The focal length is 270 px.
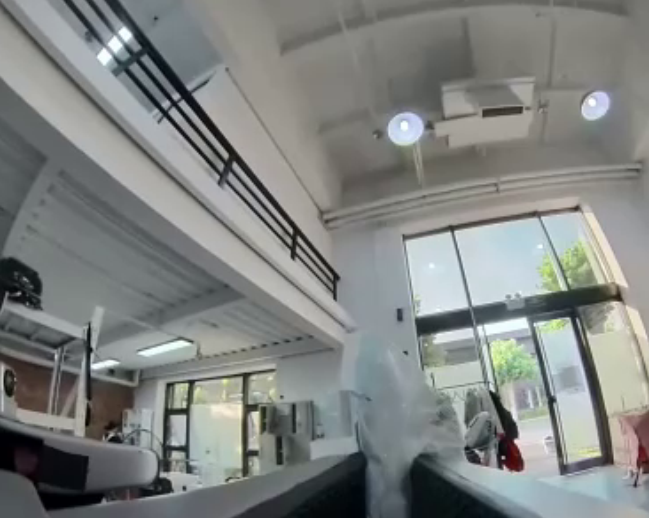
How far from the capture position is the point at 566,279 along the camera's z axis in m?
3.314

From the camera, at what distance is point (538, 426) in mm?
2434

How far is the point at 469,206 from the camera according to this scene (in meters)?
4.503

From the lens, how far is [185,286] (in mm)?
2951

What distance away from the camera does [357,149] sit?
5.272m

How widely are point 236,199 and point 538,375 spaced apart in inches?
178.81

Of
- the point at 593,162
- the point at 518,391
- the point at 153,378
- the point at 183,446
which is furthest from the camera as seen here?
the point at 153,378

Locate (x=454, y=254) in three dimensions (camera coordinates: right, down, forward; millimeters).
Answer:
(2289, -155, 4447)

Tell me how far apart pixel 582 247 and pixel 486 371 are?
3007 mm

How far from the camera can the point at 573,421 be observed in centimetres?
220.7

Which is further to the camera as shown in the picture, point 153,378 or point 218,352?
point 153,378

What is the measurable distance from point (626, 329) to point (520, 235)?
249.2 centimetres

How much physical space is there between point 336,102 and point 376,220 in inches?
88.89

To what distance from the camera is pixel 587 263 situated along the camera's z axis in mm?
3288

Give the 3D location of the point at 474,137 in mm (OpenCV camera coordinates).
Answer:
(2342, -2152, 3994)

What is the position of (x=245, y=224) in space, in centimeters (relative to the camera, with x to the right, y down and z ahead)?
(-67.6, -30.4, 239.6)

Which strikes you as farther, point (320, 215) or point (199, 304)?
point (320, 215)

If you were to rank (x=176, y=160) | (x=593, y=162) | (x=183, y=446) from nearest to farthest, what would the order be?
(x=176, y=160) < (x=593, y=162) < (x=183, y=446)

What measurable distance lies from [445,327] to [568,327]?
2.016 m

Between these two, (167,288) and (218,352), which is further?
(218,352)

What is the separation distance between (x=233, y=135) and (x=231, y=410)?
15.465 feet

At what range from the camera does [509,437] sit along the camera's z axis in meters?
2.212

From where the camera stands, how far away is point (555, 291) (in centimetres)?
325.8
